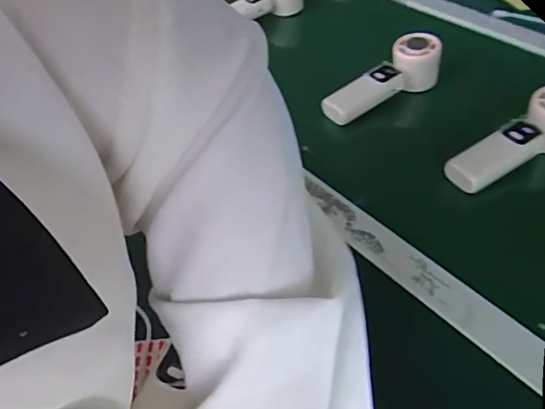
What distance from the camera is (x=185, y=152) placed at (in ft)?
0.62

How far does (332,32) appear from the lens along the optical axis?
3.034 feet

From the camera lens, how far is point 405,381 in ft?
2.16

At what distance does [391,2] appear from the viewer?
0.82 metres

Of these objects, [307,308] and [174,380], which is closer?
[307,308]

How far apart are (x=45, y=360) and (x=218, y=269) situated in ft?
0.28

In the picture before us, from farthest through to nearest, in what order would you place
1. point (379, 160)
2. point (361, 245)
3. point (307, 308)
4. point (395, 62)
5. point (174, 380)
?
point (379, 160) → point (395, 62) → point (361, 245) → point (174, 380) → point (307, 308)

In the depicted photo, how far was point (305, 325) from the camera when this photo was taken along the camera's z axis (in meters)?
0.19

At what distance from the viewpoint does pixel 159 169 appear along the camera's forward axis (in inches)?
7.47

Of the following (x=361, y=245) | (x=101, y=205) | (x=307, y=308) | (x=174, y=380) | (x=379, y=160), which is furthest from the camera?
(x=379, y=160)

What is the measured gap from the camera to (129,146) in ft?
0.60

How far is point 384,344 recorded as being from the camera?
65.4cm

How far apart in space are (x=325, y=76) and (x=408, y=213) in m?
0.46

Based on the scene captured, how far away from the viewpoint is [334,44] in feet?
3.14

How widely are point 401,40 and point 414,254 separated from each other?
1.028ft

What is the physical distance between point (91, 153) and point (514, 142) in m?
0.46

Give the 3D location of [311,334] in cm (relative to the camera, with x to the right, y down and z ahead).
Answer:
(1.6, 5.3, 19.3)

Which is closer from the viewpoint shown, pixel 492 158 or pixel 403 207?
pixel 492 158

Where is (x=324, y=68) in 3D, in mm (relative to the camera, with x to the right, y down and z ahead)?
(114, -298, 1030)

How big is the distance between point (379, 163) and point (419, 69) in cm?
14.4

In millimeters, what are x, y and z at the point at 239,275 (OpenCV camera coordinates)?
(-14, 30, 199)

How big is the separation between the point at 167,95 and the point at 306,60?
0.92 m

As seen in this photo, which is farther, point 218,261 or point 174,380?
point 174,380
